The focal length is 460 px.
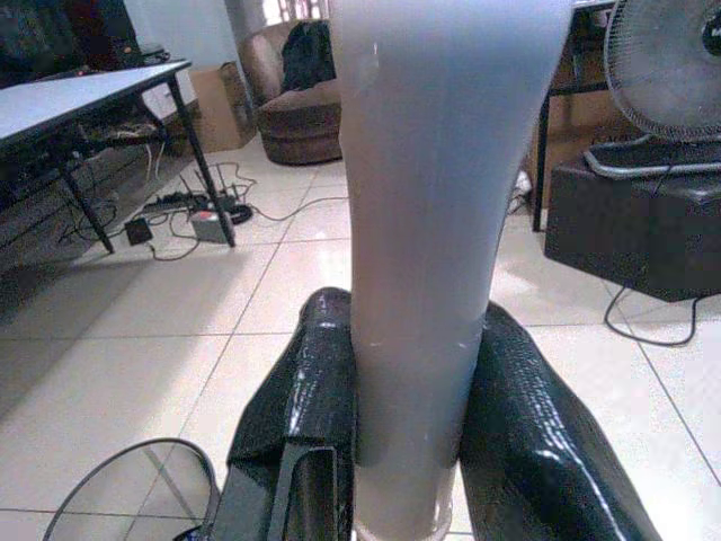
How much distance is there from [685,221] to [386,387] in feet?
3.961

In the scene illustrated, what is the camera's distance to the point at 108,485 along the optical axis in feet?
2.299

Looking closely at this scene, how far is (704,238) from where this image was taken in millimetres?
1040

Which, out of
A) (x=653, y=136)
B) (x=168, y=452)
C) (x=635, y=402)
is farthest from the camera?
(x=653, y=136)

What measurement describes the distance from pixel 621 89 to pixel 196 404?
1.195m

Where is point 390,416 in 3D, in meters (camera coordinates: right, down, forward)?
(0.004, 0.022, 0.072)

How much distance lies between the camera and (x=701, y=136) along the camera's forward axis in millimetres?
1043

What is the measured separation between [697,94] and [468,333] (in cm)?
124.2

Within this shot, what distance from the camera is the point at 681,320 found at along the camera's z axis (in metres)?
1.077

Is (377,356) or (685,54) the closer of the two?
(377,356)

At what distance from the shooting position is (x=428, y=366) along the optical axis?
66 millimetres

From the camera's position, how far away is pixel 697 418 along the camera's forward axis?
880mm

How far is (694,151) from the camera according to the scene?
1.126 metres

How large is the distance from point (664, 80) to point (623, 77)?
8.3cm

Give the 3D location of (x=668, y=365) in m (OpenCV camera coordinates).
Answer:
(0.652, 0.195, 0.980)

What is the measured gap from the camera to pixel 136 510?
765 millimetres

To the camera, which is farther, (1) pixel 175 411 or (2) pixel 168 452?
(1) pixel 175 411

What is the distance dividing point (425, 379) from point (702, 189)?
1208mm

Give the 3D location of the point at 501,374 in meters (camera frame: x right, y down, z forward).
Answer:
(0.020, 0.015, 0.068)

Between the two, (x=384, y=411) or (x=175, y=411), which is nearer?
(x=384, y=411)

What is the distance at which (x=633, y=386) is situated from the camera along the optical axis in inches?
37.55

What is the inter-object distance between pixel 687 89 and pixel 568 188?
32.1 centimetres

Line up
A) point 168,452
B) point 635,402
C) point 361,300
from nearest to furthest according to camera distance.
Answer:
point 361,300 → point 168,452 → point 635,402
